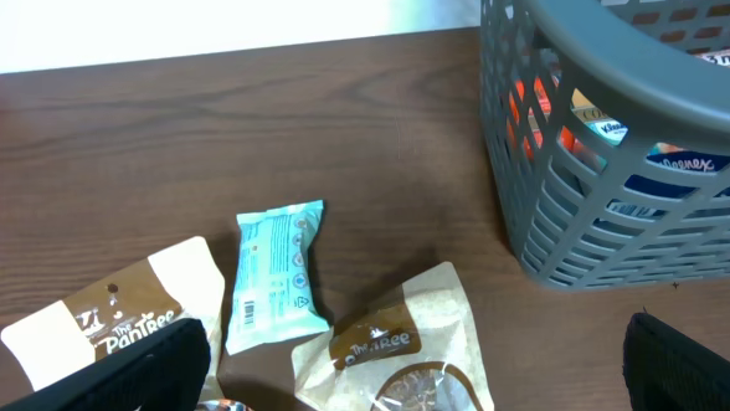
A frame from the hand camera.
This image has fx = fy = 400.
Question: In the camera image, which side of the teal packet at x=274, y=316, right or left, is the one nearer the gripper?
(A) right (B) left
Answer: A

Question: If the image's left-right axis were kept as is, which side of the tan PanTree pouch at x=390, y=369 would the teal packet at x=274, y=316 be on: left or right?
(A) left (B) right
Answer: A

